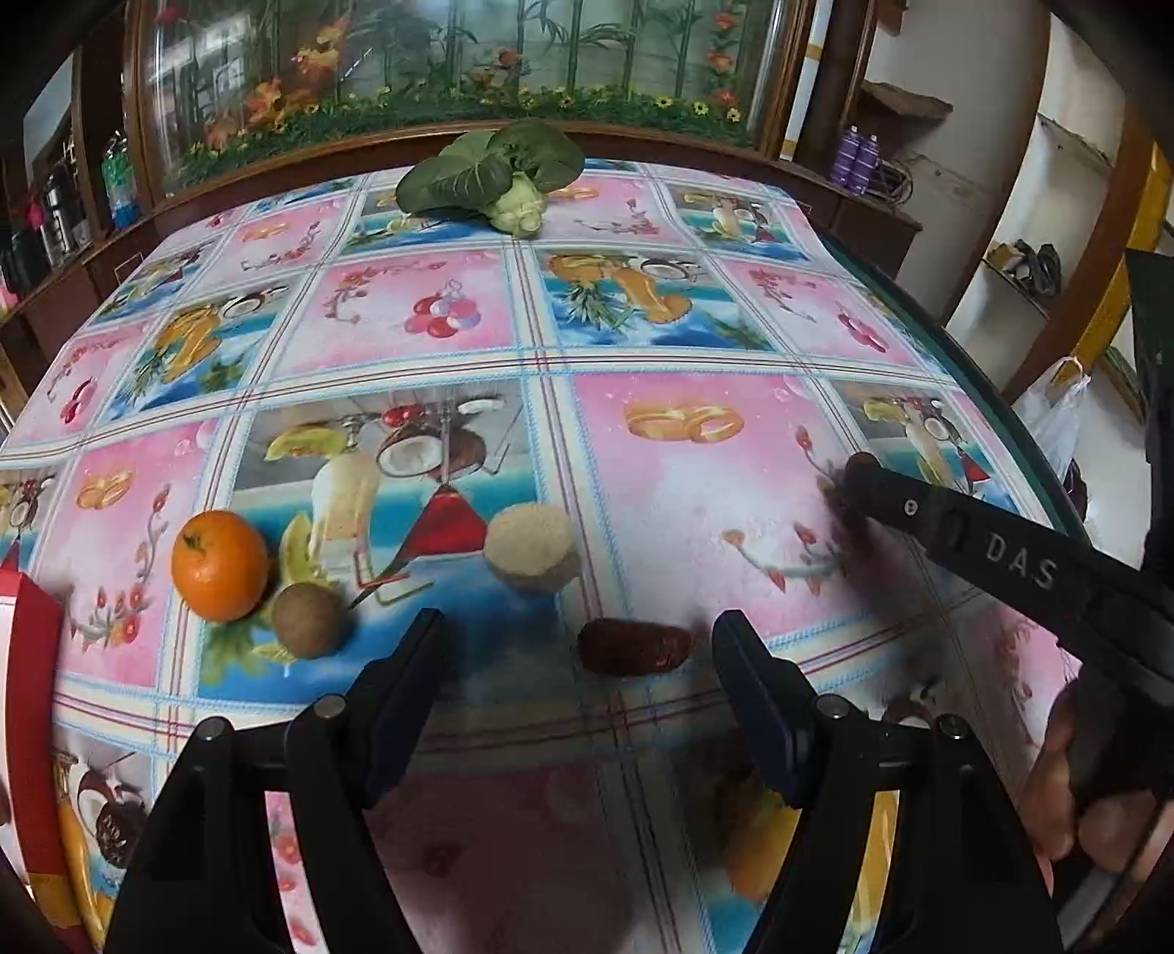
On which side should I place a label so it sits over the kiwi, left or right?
Left
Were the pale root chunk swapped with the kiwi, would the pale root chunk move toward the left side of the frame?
Yes
